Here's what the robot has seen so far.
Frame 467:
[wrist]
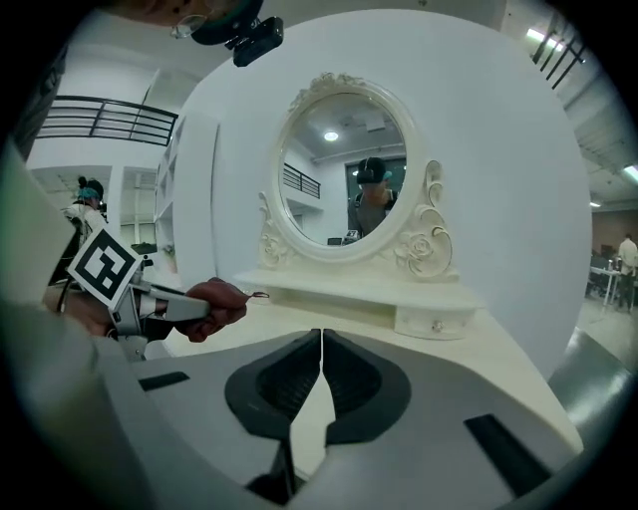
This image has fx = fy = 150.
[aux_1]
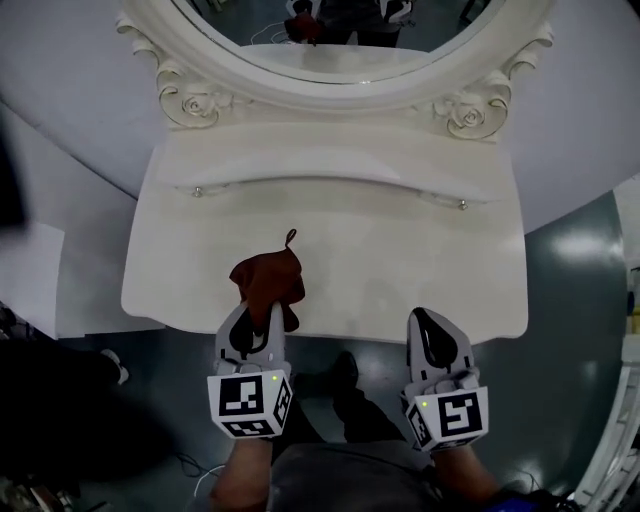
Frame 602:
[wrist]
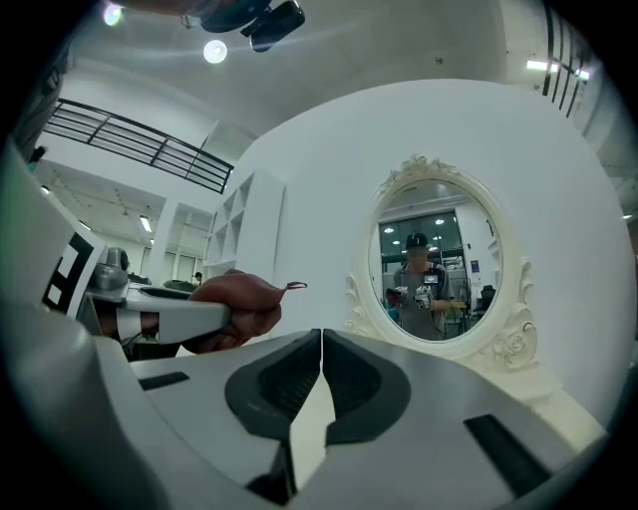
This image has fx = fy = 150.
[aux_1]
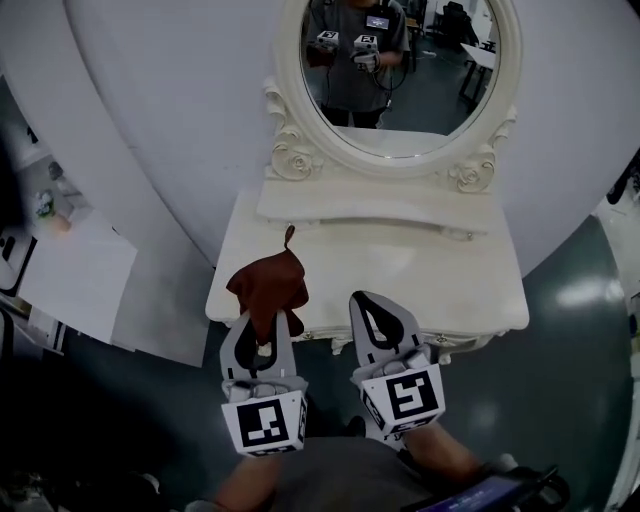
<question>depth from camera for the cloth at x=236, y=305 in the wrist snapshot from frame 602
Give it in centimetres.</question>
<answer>14</answer>
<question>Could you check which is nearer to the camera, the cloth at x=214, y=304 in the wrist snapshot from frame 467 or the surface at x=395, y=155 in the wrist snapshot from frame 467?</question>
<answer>cloth at x=214, y=304 in the wrist snapshot from frame 467</answer>
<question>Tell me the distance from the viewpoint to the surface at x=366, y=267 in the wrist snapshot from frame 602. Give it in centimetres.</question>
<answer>55</answer>
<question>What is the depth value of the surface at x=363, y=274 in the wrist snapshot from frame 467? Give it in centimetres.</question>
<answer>43</answer>
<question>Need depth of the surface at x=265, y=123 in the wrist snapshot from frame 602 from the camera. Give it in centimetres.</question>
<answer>304</answer>
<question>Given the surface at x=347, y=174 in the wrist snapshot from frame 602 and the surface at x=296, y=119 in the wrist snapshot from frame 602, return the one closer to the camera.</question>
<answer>surface at x=347, y=174 in the wrist snapshot from frame 602</answer>
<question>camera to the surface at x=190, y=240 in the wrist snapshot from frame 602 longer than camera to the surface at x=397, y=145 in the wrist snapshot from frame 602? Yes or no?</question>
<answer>Yes.</answer>
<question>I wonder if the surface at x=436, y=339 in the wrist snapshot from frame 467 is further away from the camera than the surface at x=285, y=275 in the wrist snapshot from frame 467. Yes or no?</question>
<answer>No.</answer>
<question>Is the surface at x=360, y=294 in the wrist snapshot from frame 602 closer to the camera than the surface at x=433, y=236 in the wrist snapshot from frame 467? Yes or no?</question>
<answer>No.</answer>
